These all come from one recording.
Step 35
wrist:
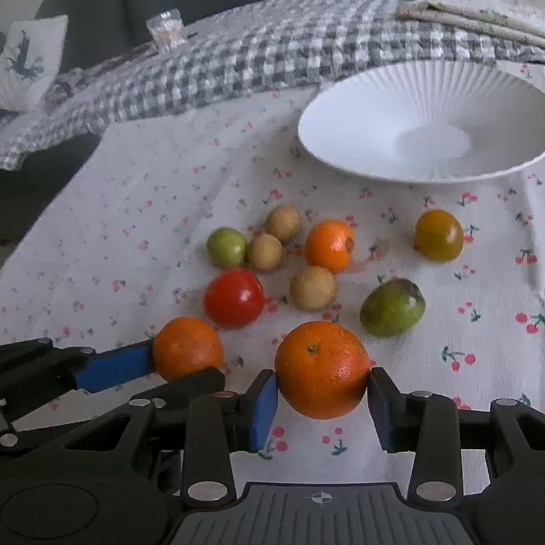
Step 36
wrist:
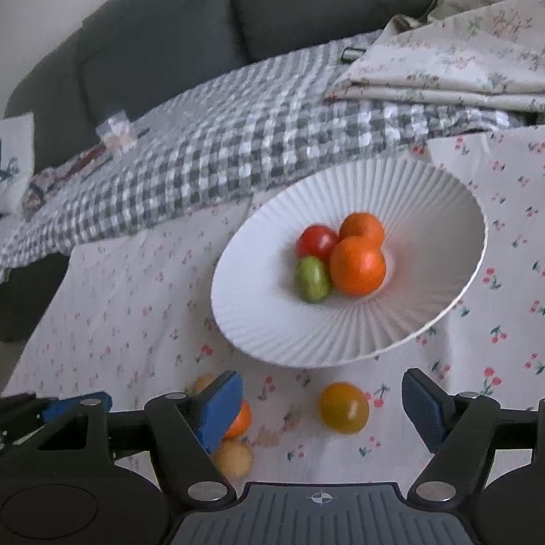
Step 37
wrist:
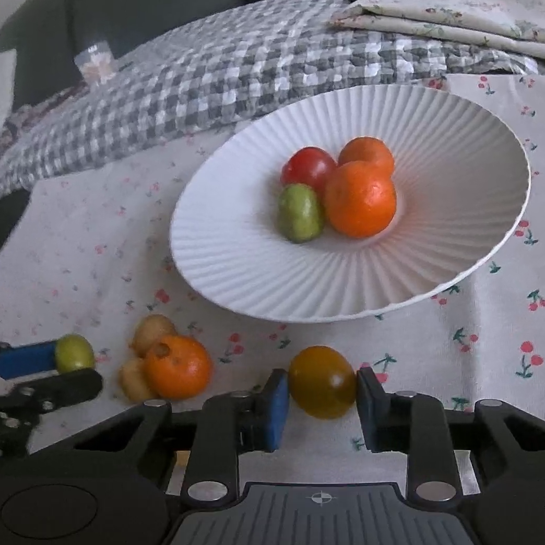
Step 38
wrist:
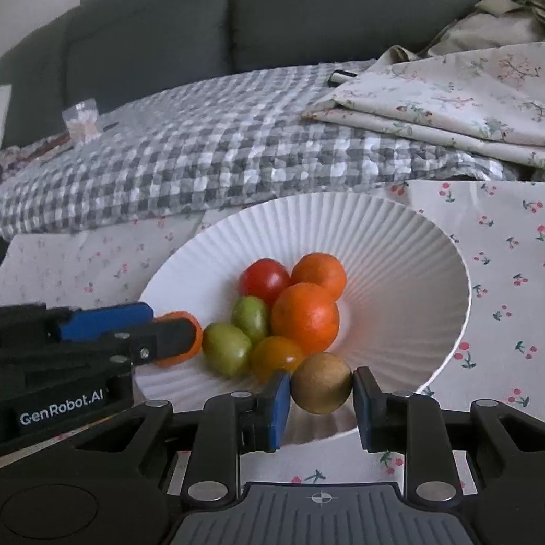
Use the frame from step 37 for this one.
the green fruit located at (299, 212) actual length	1.3 inches
